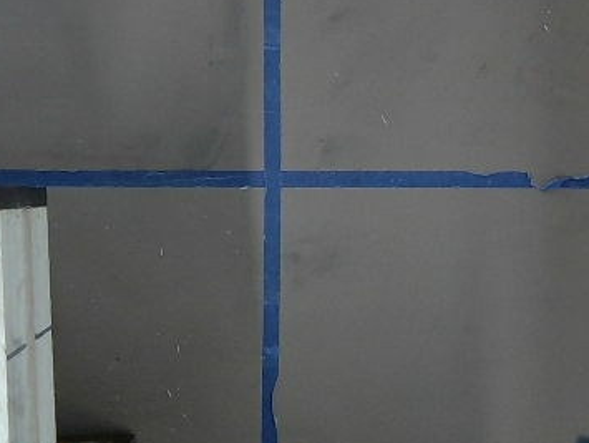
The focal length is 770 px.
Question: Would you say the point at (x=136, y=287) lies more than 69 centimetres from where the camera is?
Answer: No.

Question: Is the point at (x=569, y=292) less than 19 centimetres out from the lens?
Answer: No.

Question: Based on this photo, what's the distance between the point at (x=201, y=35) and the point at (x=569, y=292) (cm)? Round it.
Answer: 27 centimetres.

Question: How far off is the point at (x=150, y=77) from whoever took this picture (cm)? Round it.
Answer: 44 centimetres.

